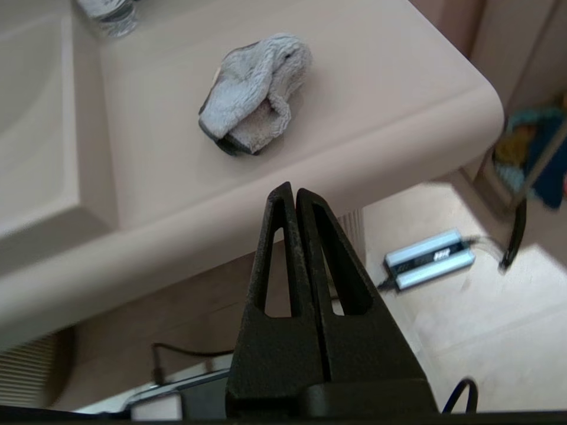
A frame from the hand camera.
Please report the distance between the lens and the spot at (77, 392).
I'd say 44.2 in.
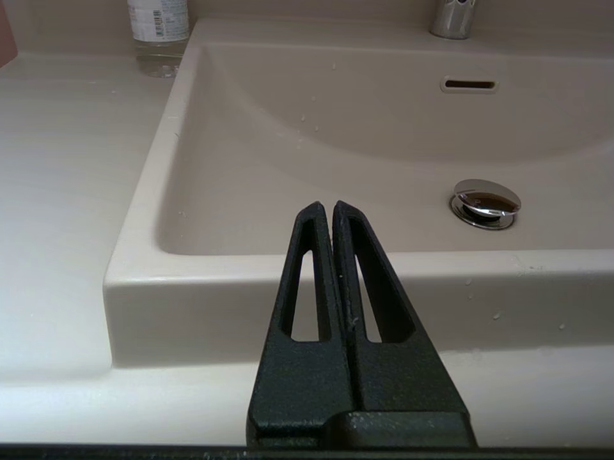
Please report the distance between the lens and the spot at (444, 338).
I'd say 8.2 in.
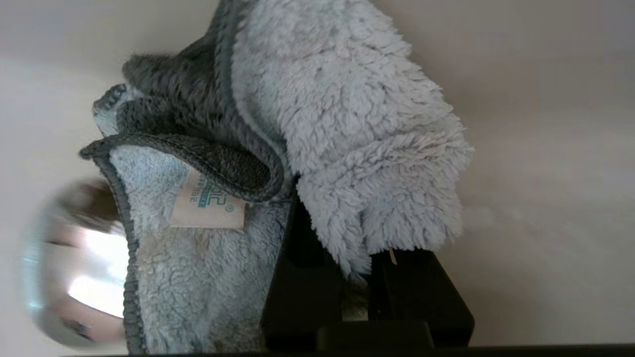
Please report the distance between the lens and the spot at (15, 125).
I'd say 5.2 in.
